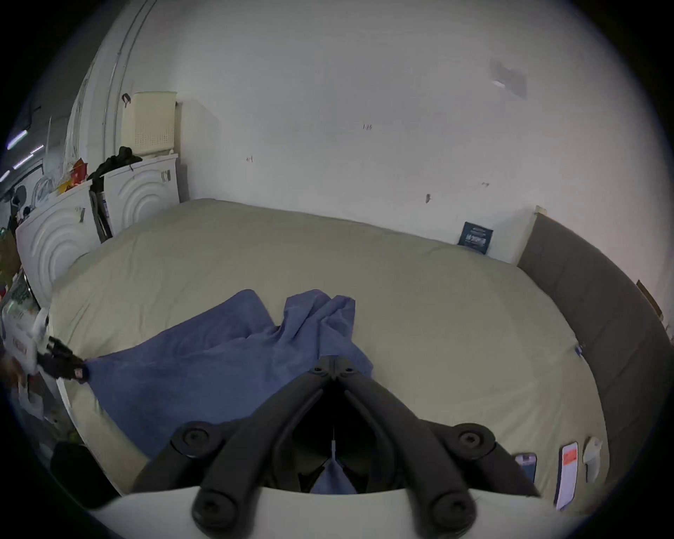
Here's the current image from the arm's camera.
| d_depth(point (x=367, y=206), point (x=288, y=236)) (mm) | 240 |
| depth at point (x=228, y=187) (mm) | 1067 |
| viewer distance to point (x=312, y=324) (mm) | 338 |
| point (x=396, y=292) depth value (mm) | 481 |
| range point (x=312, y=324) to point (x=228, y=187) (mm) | 1154 |
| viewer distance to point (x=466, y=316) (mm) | 417 |
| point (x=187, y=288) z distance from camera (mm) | 396 |
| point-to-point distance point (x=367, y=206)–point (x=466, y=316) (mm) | 696 |
